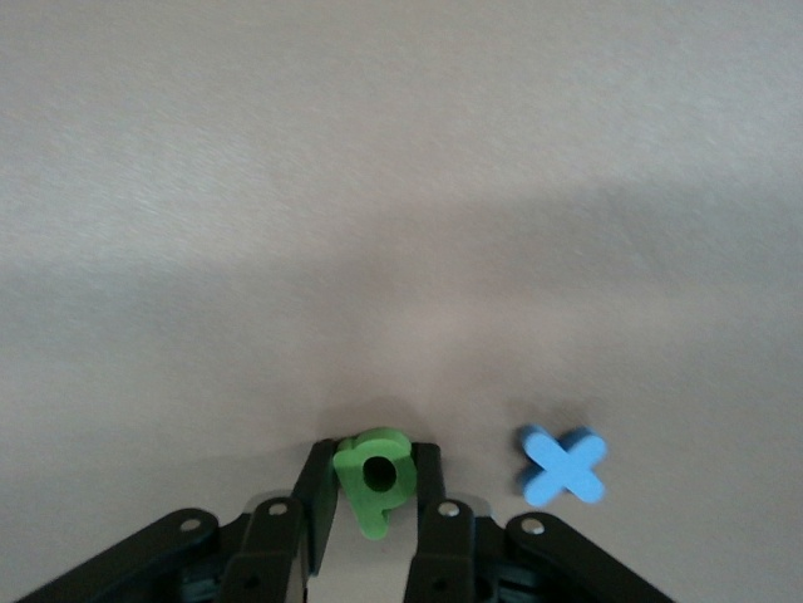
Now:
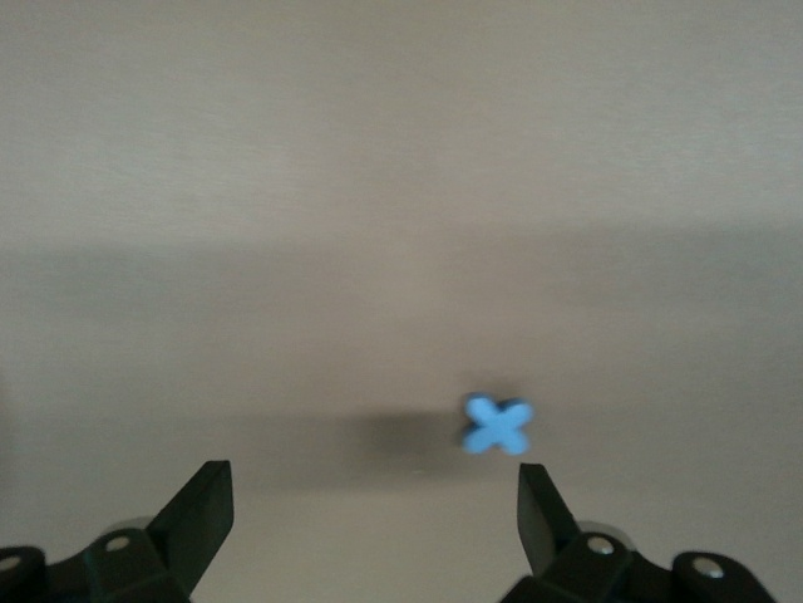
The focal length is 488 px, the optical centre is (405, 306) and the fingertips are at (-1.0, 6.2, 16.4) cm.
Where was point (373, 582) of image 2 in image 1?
out of view
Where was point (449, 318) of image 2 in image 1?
[488, 332]
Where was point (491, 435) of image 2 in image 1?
[557, 479]
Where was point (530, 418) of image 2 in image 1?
[602, 455]
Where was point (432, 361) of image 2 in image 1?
[471, 389]
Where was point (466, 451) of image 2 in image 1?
[529, 502]
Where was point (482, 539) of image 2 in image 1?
out of view
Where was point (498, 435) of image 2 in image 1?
[567, 478]
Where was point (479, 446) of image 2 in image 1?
[545, 494]
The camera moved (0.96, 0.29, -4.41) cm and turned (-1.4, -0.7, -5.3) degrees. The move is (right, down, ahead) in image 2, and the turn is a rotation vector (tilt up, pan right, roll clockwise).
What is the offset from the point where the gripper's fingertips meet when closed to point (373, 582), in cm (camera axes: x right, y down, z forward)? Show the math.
Match in image 1: out of view, so can't triangulate
Depth ≈ 22.1 cm
Right of the camera = (x - centre x) · depth / focal length = (373 - 405) · 22.1 / 488 = -1.4 cm
Down from the camera = (y - centre y) · depth / focal length = (582 - 306) · 22.1 / 488 = 12.5 cm
From the fingertips = (right, down, depth) - fingertips = (-1.4, 12.5, 22.1) - (-1.0, 6.2, 16.4) = (-0.4, 6.3, 5.7) cm
Between the fingers? no
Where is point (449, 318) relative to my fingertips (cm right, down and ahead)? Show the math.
Match in image 1: (488, 332)
Lens distortion: small
Corrected for the turn = (488, 332) rotated by (1.4, 0.7, 5.3) degrees = (492, 328)
Parallax in x = 492 - 449 = 43 px
Pixels from centre = 492 - 405 = 87 px
Depth = (focal length · move right - pixels from centre · move ahead) / parallax = (488 · 0.96 - 87 · (-4.41)) / 43 = (468.48 - (-383.67)) / 43 = 852.15 / 43 = 19.8 cm
Right of the camera = (x - centre x) · depth / focal length = (449 - 405) · 19.8 / 488 = 1.8 cm
Down from the camera = (y - centre y) · depth / focal length = (318 - 306) · 19.8 / 488 = 0.5 cm
From the fingertips = (right, down, depth) - fingertips = (1.8, 0.5, 19.8) - (-1.0, 6.2, 16.4) = (2.8, -5.7, 3.4) cm
Between the fingers? no
